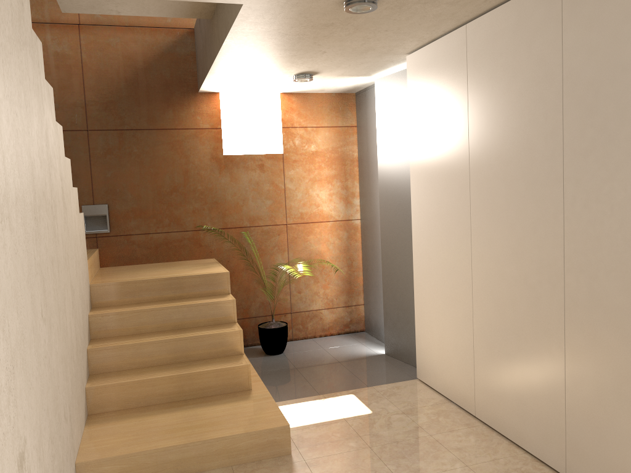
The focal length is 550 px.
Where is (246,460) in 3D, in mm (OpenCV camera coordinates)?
(-390, 1274, 3101)

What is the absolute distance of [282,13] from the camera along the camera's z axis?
9.83 ft

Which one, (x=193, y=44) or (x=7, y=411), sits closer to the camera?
(x=7, y=411)

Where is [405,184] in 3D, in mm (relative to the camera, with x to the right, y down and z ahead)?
(752, -437, 4586)

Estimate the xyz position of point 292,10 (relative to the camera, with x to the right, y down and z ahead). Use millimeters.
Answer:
(-125, -1225, 2963)

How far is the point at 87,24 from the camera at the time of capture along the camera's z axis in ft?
16.3

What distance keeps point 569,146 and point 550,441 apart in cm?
153

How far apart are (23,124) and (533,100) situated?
2384 millimetres

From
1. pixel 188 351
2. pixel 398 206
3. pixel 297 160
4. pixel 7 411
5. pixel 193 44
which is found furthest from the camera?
pixel 297 160

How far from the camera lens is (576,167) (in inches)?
101

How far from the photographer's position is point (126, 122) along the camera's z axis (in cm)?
503

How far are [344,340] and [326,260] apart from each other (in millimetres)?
847

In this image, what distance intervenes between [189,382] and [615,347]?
2.52 meters

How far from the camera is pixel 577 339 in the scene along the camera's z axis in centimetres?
263

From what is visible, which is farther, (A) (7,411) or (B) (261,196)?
(B) (261,196)

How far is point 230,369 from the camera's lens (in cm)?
370

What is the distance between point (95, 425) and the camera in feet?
10.8

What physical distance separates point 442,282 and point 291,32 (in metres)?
1.94

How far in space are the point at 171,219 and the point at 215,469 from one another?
274 centimetres

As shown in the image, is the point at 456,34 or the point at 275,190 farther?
the point at 275,190

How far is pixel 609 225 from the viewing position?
2399 millimetres

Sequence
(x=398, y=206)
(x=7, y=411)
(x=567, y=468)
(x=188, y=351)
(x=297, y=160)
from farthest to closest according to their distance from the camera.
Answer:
(x=297, y=160) > (x=398, y=206) > (x=188, y=351) > (x=567, y=468) > (x=7, y=411)

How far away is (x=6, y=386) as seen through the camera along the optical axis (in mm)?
1667
